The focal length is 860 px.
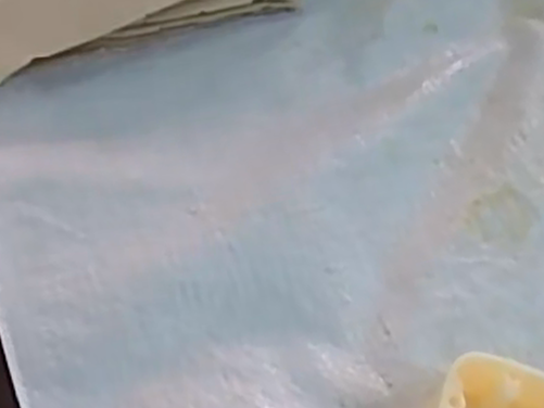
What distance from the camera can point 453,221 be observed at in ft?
1.29

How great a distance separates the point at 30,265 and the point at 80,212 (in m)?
0.03

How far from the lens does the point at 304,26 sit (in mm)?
482

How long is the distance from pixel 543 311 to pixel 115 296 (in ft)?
0.59

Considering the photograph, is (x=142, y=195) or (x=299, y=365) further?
(x=142, y=195)

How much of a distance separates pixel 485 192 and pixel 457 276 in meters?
0.05

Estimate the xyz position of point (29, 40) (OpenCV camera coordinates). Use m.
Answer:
(-0.117, -0.079, 0.419)

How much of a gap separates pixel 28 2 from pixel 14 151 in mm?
82

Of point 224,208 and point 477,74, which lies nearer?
point 224,208

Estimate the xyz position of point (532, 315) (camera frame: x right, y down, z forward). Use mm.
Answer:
(112, 48, 364)

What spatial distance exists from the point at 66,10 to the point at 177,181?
111mm

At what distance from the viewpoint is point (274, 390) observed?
34.1 cm

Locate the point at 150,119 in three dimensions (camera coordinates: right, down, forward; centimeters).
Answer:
(-6.1, -4.2, 43.0)

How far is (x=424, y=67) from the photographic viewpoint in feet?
1.53

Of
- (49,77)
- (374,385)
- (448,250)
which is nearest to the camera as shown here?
(374,385)

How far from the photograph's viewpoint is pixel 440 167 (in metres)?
0.42

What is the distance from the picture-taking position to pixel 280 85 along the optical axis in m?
0.45

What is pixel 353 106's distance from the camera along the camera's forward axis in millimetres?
440

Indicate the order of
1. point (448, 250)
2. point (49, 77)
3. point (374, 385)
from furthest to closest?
1. point (49, 77)
2. point (448, 250)
3. point (374, 385)

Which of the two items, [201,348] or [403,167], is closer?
[201,348]

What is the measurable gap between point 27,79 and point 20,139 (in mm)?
43

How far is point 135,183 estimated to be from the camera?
0.39 meters

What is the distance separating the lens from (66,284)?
35.5 centimetres
